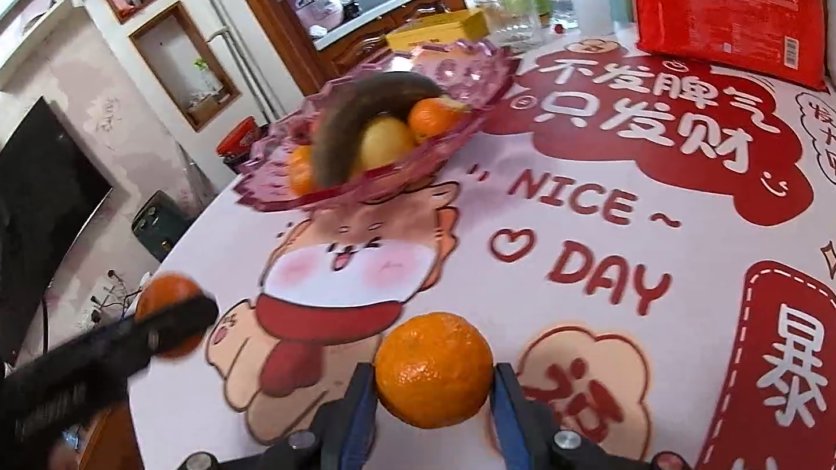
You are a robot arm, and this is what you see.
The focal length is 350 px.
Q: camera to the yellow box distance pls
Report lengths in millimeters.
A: ~478 millimeters
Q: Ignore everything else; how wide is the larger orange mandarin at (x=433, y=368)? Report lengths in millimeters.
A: ~38 millimeters
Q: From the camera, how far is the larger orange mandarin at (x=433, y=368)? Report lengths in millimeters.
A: ~103 millimeters
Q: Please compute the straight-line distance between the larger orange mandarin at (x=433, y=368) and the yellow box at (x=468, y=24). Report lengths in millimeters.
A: ~592 millimeters
